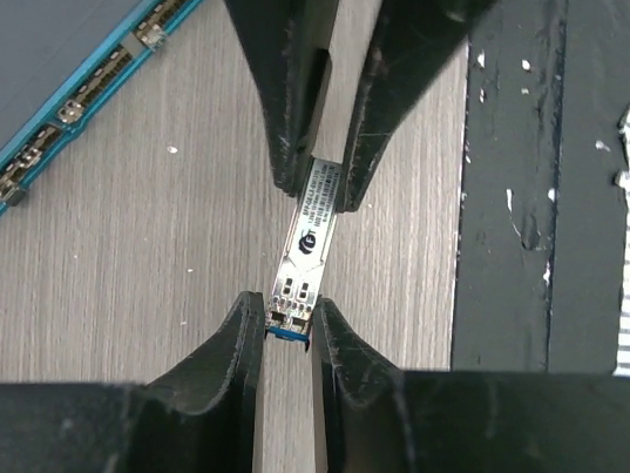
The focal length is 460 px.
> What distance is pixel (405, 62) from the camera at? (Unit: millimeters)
87 millimeters.
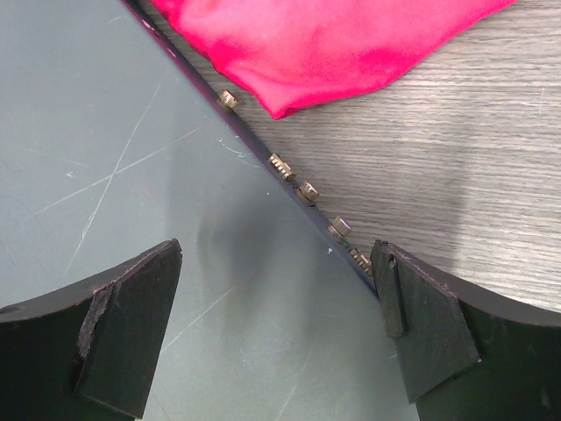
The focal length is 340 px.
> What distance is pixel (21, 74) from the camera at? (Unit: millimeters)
209 millimeters.
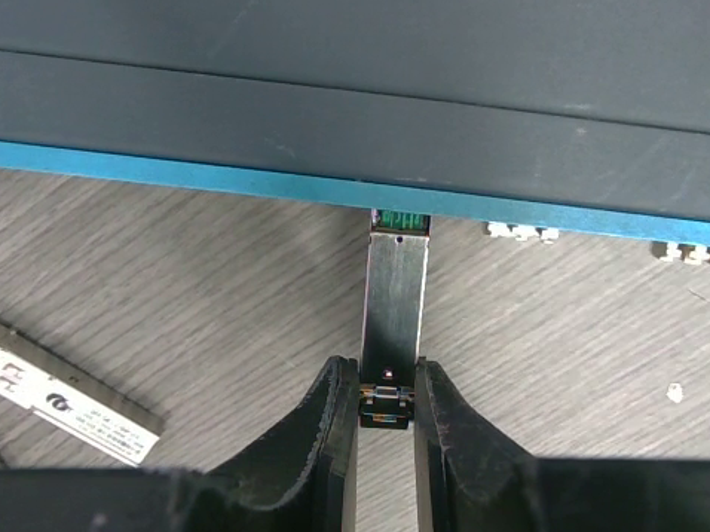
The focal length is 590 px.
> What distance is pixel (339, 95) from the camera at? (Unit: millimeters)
105 millimeters.
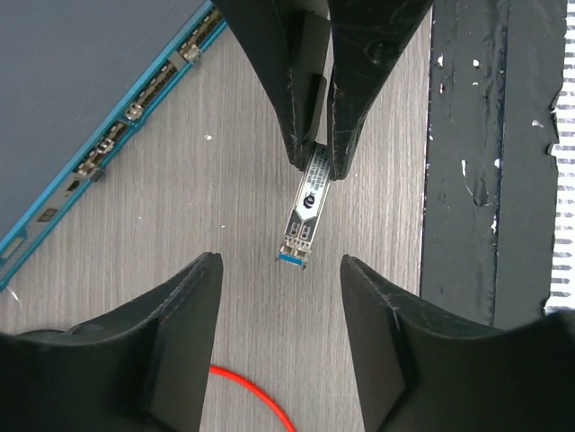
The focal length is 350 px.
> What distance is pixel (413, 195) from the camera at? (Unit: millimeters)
299 millimeters.
